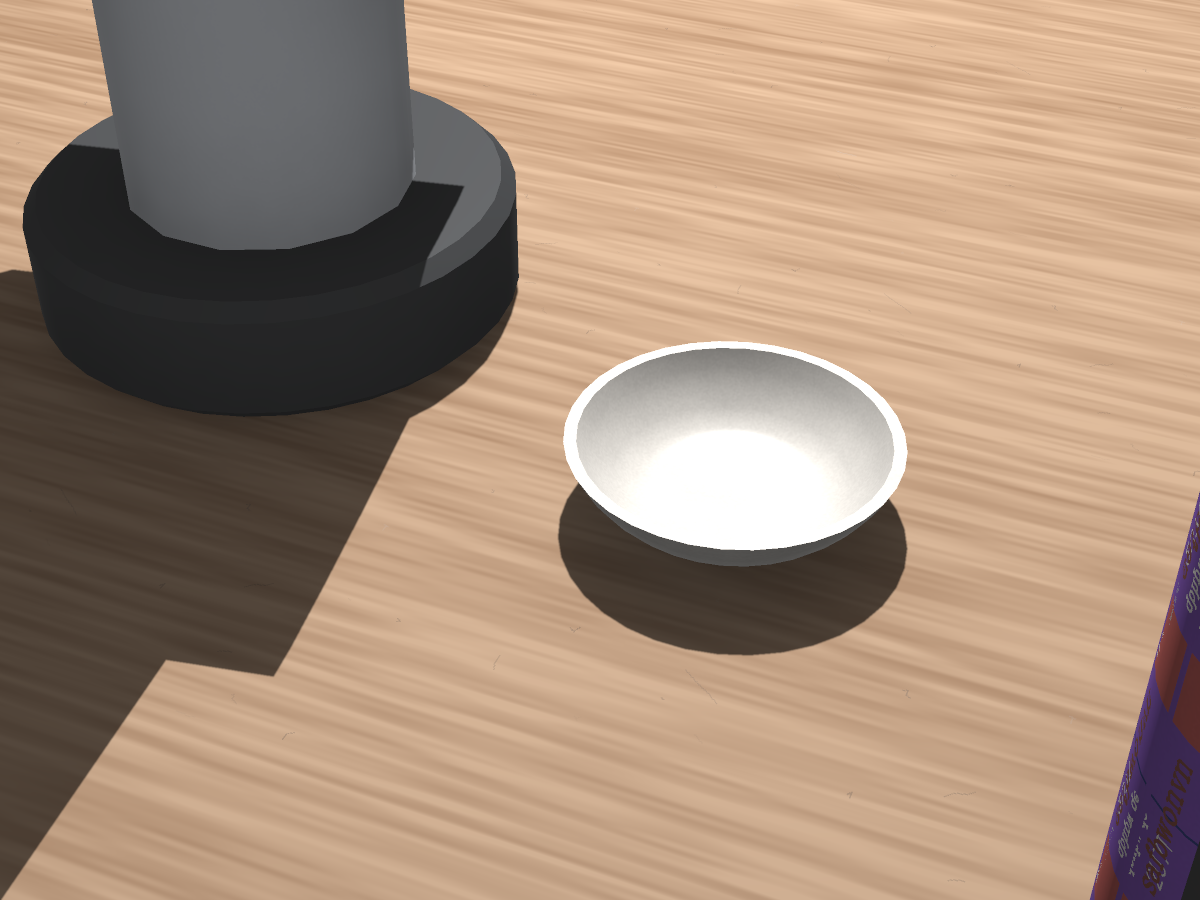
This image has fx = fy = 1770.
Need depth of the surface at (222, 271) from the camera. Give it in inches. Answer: Roughly 17.4 in.
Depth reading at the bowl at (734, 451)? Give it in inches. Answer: Depth: 17.1 in.
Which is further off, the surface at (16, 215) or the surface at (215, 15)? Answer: The surface at (16, 215) is further.
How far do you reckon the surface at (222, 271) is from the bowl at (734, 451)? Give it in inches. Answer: Around 5.3 in, point to point.
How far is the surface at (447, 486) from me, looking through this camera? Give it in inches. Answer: 17.0 in.
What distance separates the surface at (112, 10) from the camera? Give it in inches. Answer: Its depth is about 16.7 in.
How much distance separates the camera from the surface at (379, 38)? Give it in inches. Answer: It's roughly 17.2 in from the lens.
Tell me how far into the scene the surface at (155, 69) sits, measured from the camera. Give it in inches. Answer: Around 16.7 in.
